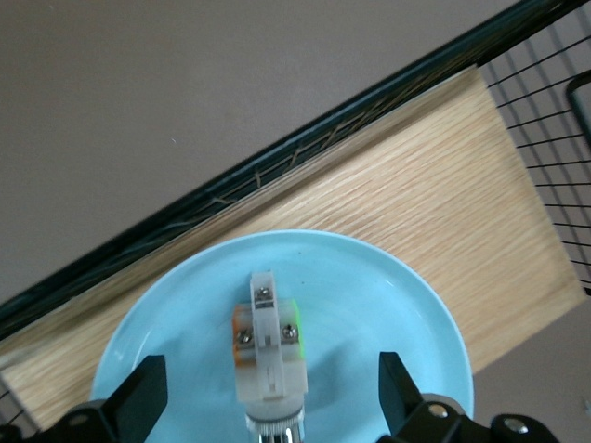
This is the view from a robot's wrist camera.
Say the depth of the plate seen at column 369, row 306. (Unit: centimeters) Approximately 18.6cm.
Let me know the depth of the surface at column 341, row 225. (Unit: centimeters) Approximately 18.9cm.
Which is closest to the camera between the surface at column 124, row 65 and the surface at column 455, row 192? The surface at column 455, row 192, it seems.
need distance the plate seen at column 369, row 306 to the surface at column 341, row 225
(Unit: centimeters) Best guess: 4.4cm.
Looking at this photo, is the surface at column 356, row 284 or the surface at column 111, row 186 farther from where the picture was taken? That would be the surface at column 111, row 186.
what depth is the surface at column 258, row 62 at
(Unit: centimeters) Looks like 33.6cm.
